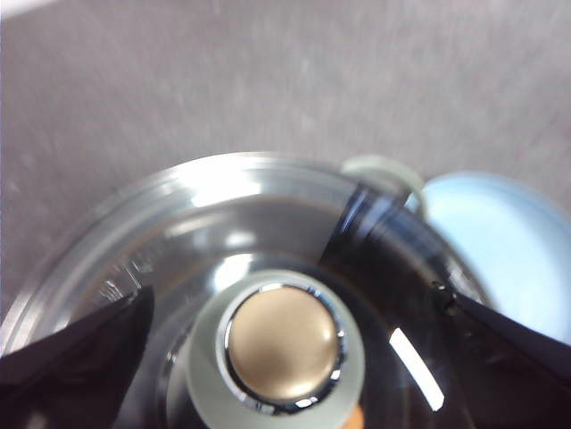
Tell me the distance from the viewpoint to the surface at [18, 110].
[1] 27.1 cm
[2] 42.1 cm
[2] 42.1 cm

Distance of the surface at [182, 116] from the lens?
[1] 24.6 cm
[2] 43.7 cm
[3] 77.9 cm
[2] 43.7 cm

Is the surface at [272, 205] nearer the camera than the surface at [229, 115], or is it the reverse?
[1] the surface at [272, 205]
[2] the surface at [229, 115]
[1] the surface at [272, 205]

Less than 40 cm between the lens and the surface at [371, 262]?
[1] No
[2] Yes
[2] Yes

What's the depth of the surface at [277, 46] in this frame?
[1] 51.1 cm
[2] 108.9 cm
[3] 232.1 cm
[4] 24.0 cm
[1] 51.1 cm

